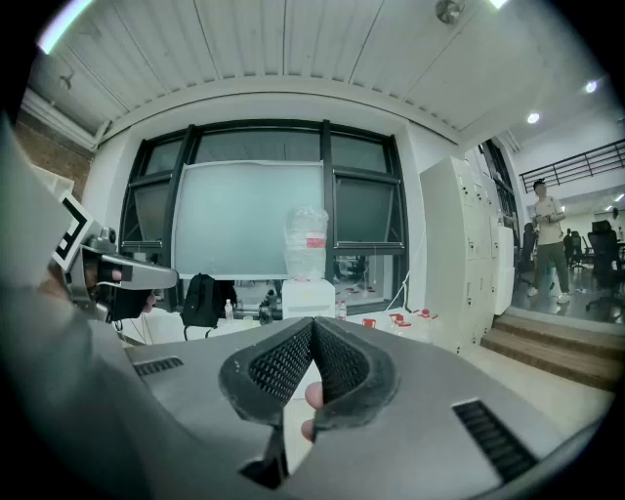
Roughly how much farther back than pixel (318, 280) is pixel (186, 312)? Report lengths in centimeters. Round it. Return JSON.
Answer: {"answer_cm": 14}
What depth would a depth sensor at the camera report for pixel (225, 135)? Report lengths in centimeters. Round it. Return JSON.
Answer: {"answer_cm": 146}
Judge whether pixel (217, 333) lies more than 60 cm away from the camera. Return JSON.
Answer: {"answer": true}
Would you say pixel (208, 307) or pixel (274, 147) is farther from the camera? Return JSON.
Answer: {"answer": "pixel (274, 147)"}
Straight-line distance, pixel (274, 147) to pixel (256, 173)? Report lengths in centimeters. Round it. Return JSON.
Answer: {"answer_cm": 42}
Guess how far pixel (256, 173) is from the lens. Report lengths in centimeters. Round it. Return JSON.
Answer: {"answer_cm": 143}
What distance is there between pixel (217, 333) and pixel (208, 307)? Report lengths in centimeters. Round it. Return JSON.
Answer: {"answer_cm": 25}
